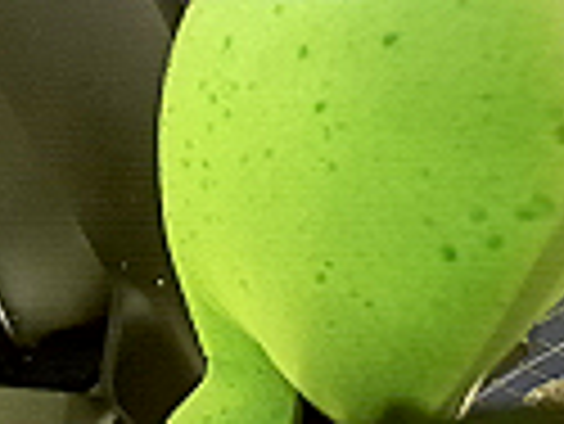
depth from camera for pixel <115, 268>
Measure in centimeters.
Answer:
26.4 cm
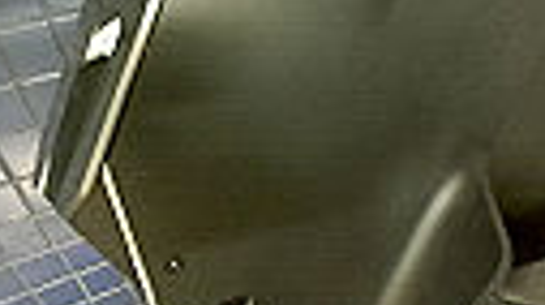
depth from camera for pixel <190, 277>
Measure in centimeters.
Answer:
19.4 cm
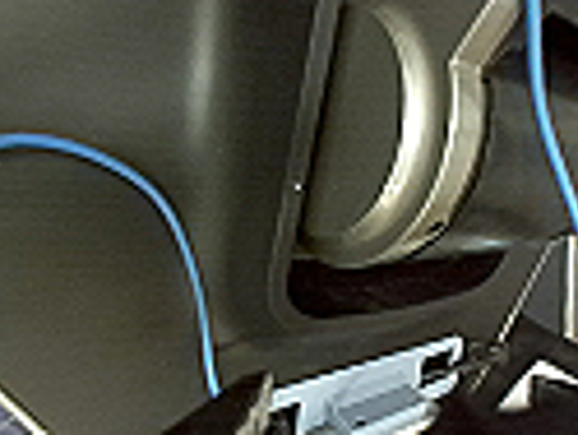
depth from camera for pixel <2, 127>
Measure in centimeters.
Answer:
15.1 cm
